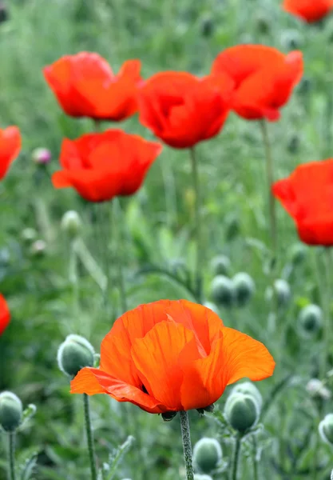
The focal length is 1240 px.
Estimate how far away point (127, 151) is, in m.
1.038
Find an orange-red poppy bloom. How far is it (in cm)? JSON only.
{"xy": [172, 358], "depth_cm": 67.8}
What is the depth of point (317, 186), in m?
0.983
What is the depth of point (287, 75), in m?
1.080
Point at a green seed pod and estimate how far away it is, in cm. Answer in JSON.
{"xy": [74, 355], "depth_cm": 81.6}
